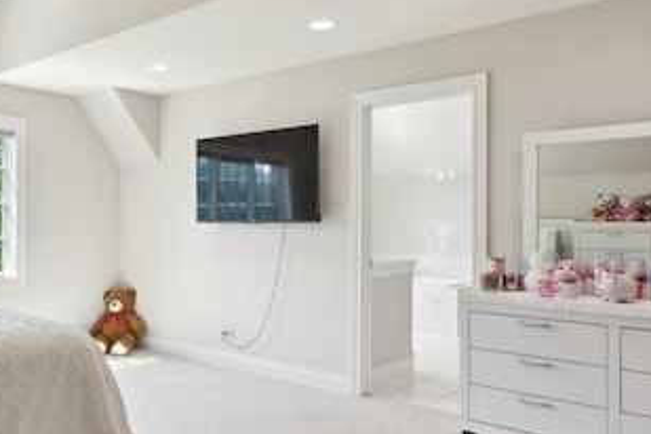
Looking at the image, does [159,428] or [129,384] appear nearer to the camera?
[159,428]

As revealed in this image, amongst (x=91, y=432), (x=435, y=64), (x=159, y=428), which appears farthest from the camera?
(x=435, y=64)

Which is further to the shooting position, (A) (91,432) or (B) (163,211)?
(B) (163,211)

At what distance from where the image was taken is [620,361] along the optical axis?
9.58 ft

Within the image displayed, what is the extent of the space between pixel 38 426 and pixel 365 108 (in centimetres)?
296

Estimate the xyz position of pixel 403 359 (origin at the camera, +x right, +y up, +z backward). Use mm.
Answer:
(556, -1095, -4826)

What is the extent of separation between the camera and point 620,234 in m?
3.32

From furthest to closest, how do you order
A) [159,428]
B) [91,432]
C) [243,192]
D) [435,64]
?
[243,192], [435,64], [159,428], [91,432]

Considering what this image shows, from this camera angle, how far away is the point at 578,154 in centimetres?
343

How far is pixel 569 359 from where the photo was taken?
3.04 metres

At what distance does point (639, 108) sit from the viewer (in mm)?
3314

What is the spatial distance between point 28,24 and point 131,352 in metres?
2.81

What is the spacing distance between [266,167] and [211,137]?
2.13 ft

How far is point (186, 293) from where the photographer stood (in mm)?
5045

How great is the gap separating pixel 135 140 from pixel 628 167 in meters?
3.63

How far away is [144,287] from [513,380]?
3.31m

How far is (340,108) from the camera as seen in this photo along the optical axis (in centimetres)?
428

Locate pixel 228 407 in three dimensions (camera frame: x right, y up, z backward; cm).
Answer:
(-62, -119, -373)

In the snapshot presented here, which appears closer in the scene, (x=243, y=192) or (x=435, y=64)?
(x=435, y=64)

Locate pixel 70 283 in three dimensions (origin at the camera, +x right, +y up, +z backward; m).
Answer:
(-2.22, -0.57, -4.96)

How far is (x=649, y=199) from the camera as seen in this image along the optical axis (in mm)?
3284

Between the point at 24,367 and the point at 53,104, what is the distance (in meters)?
3.53

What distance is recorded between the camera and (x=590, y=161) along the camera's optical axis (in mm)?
3400
